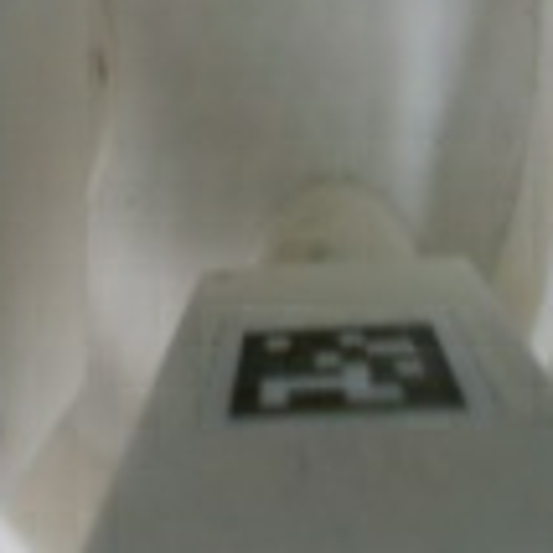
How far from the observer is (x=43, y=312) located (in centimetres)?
10.4

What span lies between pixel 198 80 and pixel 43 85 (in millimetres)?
33

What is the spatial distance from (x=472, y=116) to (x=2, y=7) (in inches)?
2.69

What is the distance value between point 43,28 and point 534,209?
0.067m

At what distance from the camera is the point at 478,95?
123 millimetres

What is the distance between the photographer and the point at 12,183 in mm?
96

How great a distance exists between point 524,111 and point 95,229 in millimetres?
69

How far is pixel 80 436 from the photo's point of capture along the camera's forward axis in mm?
139

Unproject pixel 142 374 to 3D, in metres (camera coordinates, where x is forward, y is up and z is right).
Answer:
(0.139, -0.009, -0.023)

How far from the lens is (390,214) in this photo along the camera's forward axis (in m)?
0.129

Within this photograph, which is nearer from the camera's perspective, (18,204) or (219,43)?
(18,204)

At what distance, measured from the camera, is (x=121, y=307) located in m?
0.137

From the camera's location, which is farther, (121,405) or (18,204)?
(121,405)

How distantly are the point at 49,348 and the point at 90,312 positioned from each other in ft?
0.101

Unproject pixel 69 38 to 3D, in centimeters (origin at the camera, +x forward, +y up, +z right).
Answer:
(10.5, 1.7, -2.6)

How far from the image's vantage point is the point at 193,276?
0.444ft

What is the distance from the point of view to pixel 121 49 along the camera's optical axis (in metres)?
0.128

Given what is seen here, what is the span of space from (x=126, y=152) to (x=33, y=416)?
3.5 centimetres

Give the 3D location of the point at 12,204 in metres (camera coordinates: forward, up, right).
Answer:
(0.096, 0.005, -0.031)

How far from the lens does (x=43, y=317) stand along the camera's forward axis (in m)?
0.104

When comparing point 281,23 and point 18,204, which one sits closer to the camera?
point 18,204
